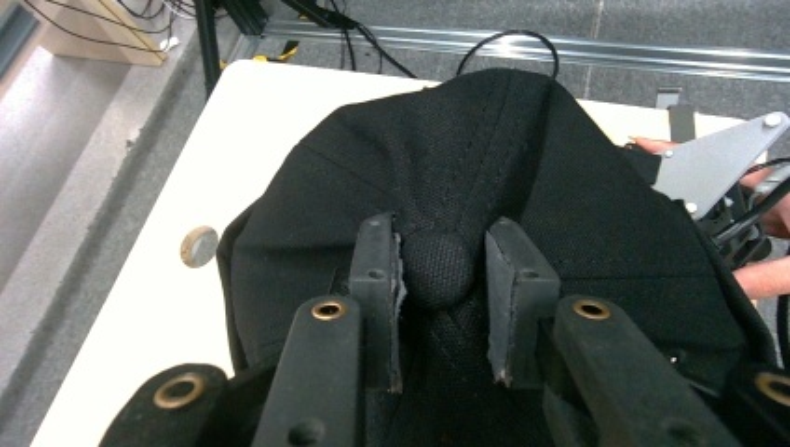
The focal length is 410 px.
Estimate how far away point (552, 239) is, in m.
0.12
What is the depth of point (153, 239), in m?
0.47
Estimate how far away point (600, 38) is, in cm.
112.6
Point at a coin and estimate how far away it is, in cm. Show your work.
Position in the image: (198, 246)
Opposite edges: (183, 262), (214, 231)
Apparent span = sqrt((214 - 183)^2 + (262 - 231)^2) = 44 px
True span: about 4.7 cm
Depth = focal length * true span / apparent span = 410 * 4.7 / 44 = 43.8 cm
